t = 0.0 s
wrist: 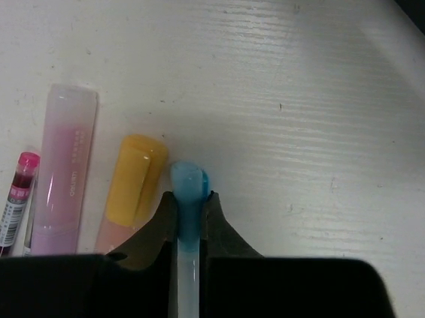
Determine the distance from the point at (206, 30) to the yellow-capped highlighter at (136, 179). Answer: 7.8cm
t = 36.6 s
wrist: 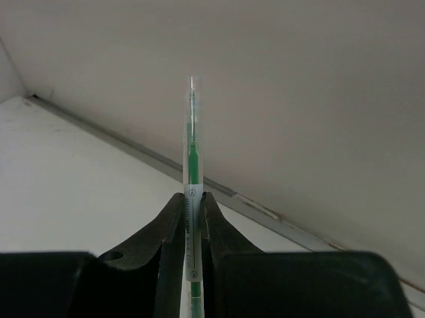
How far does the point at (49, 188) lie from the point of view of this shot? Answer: 50.8cm
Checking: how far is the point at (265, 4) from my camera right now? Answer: 29.6cm
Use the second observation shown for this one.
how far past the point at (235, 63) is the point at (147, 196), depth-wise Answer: 14.4cm
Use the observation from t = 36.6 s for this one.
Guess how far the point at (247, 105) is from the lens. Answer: 38.7cm
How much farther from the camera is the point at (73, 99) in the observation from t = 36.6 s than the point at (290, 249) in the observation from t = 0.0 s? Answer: 46.6cm
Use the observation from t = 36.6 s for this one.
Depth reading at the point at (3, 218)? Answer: 46.2cm
